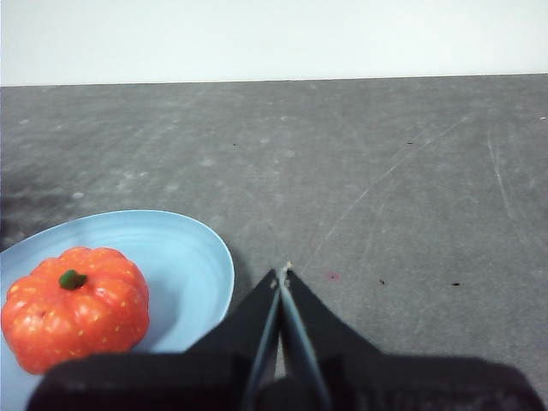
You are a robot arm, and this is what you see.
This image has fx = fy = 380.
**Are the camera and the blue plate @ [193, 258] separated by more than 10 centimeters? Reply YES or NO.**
YES

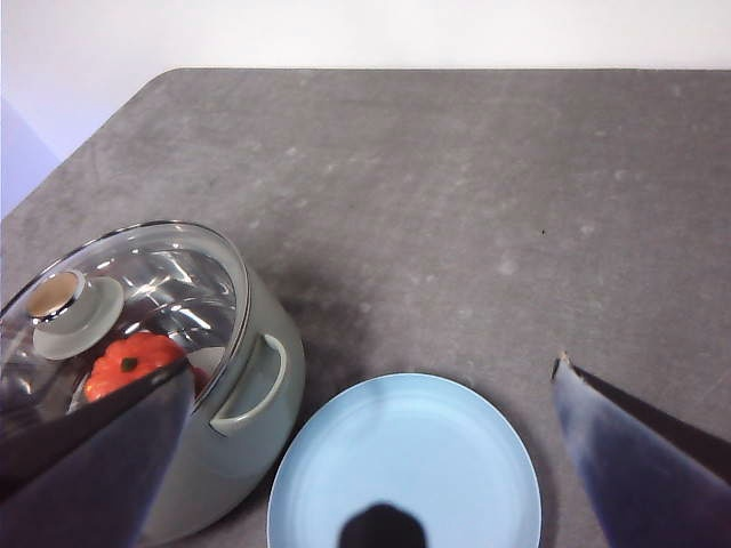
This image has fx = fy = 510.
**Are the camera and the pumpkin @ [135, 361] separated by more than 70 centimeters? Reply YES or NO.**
NO

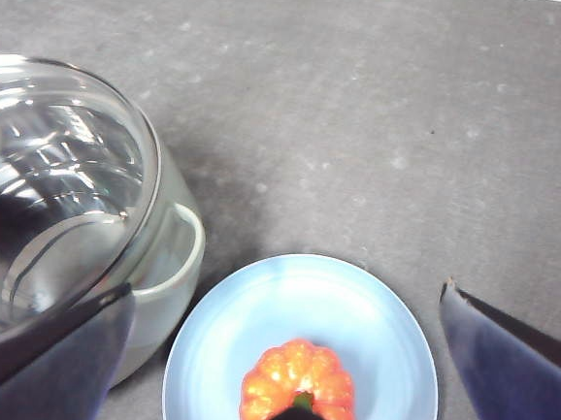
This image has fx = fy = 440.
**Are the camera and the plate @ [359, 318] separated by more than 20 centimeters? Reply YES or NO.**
YES

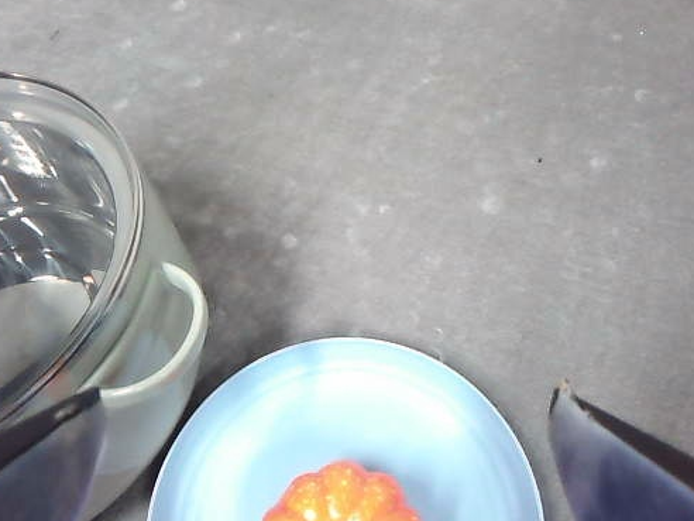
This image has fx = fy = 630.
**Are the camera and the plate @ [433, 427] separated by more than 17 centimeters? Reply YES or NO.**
YES

